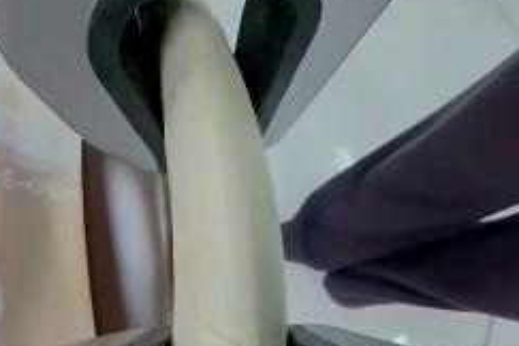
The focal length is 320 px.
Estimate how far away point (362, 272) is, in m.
0.603
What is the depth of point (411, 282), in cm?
50.3
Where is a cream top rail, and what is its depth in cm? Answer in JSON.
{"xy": [223, 248], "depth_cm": 8.0}
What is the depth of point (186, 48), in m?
0.101
